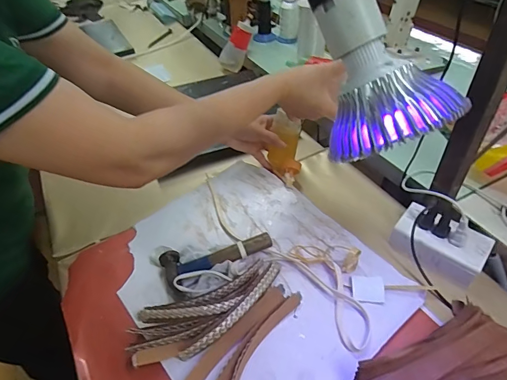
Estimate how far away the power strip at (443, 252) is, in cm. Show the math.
Opposite edges: (396, 223), (483, 266)
Actual size ≈ 14.2 cm
Size in the image = √((483 − 396)² + (266 − 223)²) = 97 px
Focal length ≈ 360 px
Depth = focal length × actual size ÷ size in the image = 360 × 14.2 ÷ 97 = 52.7 cm
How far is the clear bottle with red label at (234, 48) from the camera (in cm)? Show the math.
Opposite edges: (248, 18), (228, 70)
Actual size ≈ 15.3 cm
Size in the image = √((248 − 228)² + (70 − 18)²) = 56 px
Depth = focal length × actual size ÷ size in the image = 360 × 15.3 ÷ 56 = 98.4 cm
